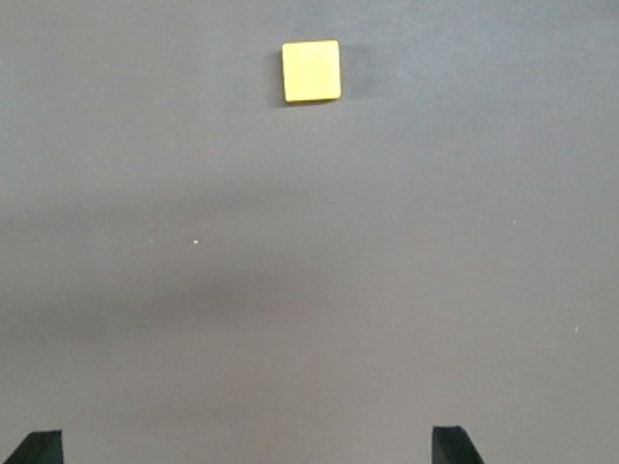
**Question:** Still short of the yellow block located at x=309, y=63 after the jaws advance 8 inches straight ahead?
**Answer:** Yes

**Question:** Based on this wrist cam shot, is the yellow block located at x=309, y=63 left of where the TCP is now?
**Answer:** No

